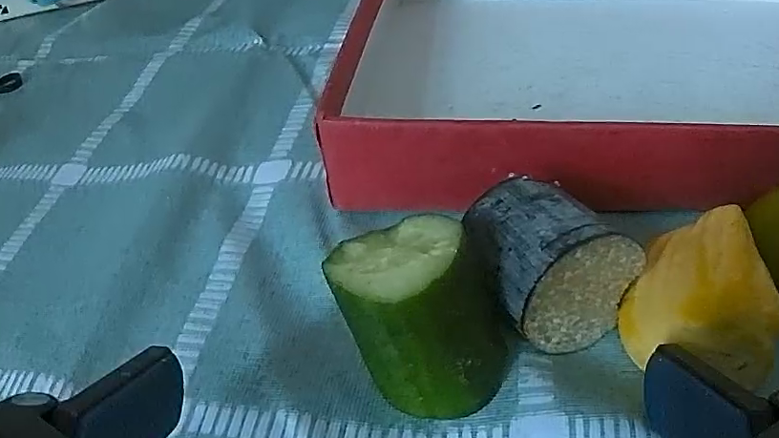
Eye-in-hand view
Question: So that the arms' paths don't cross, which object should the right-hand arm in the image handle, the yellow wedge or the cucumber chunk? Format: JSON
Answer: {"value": "the yellow wedge"}

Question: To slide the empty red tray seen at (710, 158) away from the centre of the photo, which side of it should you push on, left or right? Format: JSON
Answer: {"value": "left"}

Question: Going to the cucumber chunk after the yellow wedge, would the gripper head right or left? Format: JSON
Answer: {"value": "left"}

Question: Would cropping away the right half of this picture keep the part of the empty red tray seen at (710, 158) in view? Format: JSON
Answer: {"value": "no"}

